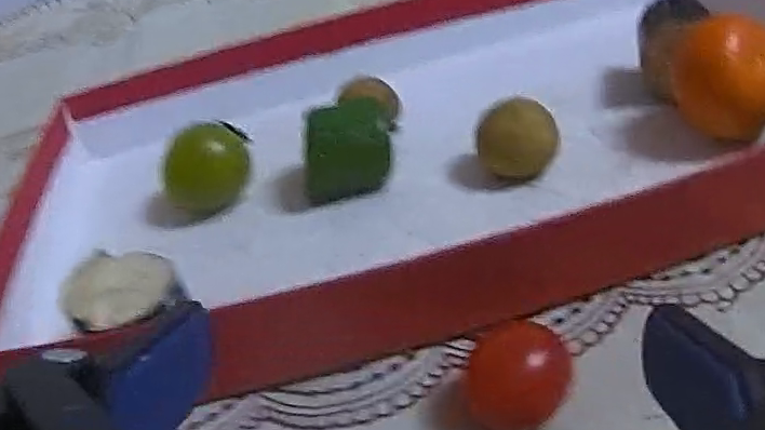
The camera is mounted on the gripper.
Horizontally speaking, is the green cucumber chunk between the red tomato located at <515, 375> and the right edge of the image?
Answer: no
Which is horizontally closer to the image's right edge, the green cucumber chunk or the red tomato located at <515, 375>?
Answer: the red tomato
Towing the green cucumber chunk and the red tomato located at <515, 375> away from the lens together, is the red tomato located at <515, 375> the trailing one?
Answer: yes
